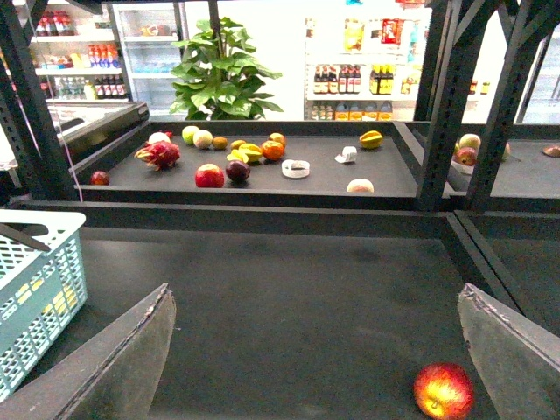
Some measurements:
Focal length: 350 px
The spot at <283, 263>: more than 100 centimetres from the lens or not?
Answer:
No.
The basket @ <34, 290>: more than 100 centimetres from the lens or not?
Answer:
No.
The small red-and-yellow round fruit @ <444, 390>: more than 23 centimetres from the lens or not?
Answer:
Yes.
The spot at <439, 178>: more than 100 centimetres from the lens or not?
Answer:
No.
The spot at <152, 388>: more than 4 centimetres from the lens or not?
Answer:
Yes.
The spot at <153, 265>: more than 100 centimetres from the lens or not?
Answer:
No.
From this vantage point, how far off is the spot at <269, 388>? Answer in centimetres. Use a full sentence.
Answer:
From the viewpoint of this photo, the spot at <269, 388> is 54.7 centimetres away.
